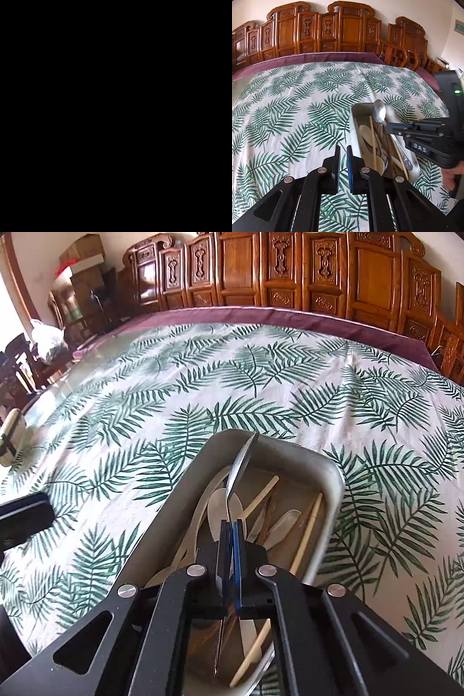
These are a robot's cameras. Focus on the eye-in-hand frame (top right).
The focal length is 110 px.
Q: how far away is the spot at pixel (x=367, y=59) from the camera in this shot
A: 94.8 cm
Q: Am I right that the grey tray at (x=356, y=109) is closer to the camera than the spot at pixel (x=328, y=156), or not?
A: no
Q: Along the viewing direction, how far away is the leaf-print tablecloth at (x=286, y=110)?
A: 29.4 cm
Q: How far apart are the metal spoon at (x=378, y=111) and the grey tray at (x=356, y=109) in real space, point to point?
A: 5.8 cm
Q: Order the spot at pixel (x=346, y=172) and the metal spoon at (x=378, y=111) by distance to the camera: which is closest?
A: the spot at pixel (x=346, y=172)
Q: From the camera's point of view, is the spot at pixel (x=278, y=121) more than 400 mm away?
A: no
